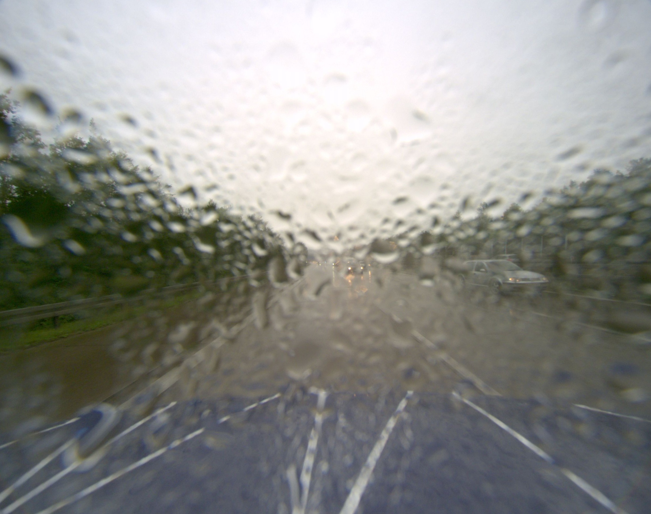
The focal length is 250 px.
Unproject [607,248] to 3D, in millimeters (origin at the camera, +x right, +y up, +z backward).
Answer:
(35105, 1029, -31603)

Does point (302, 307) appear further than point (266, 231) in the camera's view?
No

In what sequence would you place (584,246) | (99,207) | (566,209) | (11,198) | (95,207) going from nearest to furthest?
(11,198)
(99,207)
(95,207)
(584,246)
(566,209)

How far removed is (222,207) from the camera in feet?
100

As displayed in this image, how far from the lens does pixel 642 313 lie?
7.82 metres

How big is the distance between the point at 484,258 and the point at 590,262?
2322cm

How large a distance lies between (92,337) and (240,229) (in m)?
25.0

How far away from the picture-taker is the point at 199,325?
7.02 m

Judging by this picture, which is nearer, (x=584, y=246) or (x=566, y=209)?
(x=584, y=246)

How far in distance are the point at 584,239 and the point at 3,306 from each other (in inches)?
2144

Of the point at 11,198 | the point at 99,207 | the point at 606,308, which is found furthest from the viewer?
the point at 99,207

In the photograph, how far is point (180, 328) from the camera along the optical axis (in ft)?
22.4

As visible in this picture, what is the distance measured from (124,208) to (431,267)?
82.9 ft

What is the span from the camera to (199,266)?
21.0 meters

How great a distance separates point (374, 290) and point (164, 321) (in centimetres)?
1051

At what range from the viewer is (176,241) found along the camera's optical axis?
18525mm

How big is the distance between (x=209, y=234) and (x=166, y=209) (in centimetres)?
698

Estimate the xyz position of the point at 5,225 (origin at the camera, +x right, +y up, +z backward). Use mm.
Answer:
(-11769, 1123, -9292)

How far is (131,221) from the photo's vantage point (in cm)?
1430

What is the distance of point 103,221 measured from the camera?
39.7ft

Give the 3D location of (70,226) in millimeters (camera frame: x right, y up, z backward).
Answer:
(-11156, 1326, -11065)

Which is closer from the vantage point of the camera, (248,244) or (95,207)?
(95,207)

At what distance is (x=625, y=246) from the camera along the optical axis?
29770 millimetres
